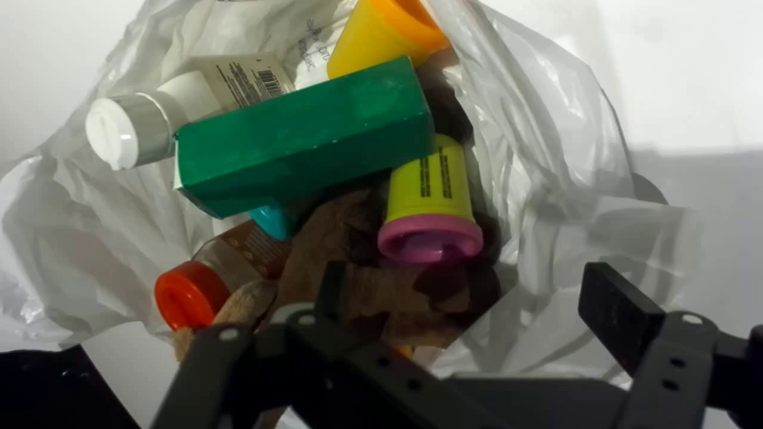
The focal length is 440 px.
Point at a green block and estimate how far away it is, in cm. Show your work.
Pixel: (303, 136)
Edge pixels: (176, 182), (426, 103)
Span in the image = √((426 − 176)² + (182 − 103)²) = 262 px
Physical span ≈ 11.3 cm
Distance = focal length × physical span / span in the image = 440 × 11.3 / 262 = 19.0 cm
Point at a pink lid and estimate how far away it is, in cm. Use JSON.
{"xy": [430, 239], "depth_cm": 21.4}
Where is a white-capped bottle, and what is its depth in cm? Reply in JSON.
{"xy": [196, 95], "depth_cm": 21.1}
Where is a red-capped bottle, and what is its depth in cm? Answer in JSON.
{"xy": [191, 292], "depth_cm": 22.0}
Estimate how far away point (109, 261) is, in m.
0.286
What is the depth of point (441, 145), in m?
0.218
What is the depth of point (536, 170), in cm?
20.0
